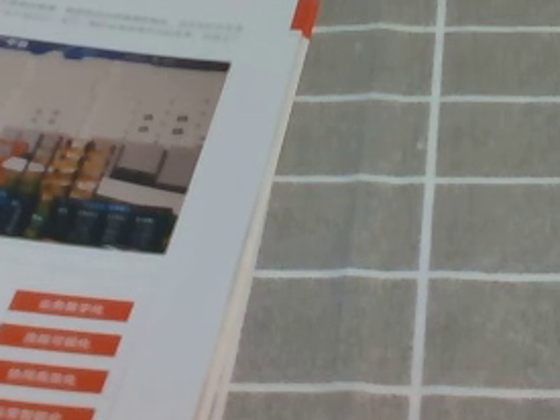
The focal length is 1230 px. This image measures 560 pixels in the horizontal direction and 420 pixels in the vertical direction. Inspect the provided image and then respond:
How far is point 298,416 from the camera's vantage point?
0.30m

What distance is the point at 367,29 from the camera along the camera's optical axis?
0.42m

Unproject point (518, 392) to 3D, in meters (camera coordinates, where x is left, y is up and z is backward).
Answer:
(-0.058, -0.044, -0.300)

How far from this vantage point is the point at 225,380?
1.021 feet

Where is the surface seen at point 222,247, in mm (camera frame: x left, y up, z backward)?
(16, -10, -345)

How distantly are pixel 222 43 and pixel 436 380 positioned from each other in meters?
0.16

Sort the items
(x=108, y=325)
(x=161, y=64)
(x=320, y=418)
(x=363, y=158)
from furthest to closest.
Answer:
(x=161, y=64), (x=363, y=158), (x=108, y=325), (x=320, y=418)

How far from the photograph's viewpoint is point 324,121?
38.5 cm

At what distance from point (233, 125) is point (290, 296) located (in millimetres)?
75

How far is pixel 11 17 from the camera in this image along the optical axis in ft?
1.43

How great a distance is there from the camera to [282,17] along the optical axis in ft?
1.40

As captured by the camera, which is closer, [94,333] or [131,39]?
[94,333]

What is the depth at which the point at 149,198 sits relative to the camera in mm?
362

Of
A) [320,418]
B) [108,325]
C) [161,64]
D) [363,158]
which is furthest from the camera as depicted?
[161,64]

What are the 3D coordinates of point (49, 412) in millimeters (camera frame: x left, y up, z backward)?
(55, -48, -308)

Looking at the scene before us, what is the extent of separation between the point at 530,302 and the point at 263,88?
0.12 m

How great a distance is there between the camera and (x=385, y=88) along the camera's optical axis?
39.4 cm

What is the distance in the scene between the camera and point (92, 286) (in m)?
0.34

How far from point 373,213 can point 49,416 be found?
104 mm

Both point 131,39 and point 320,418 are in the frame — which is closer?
point 320,418

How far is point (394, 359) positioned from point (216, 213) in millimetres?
74

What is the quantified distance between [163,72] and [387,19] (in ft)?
0.26

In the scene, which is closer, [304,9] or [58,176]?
[58,176]
